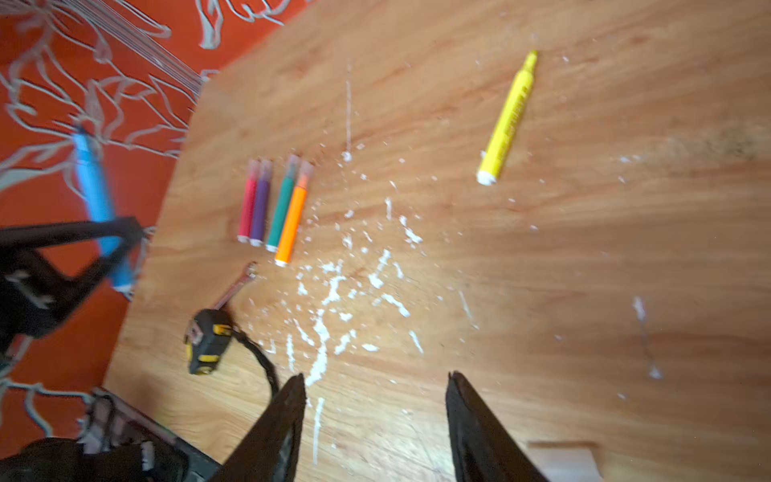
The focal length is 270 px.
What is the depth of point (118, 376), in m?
0.511
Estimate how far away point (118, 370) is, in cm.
51.6
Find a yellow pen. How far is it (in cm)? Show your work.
Location: (502, 137)
Edges: (484, 185), (535, 51)
Apparent size = √((535 - 484)² + (185 - 51)²) = 143 px
Actual size ≈ 12.3 cm
Depth = focal length · actual size / apparent size = 270 · 12.3 / 143 = 23.2 cm
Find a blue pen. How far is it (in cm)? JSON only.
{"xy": [89, 171], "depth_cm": 20.1}
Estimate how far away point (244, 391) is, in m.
0.320
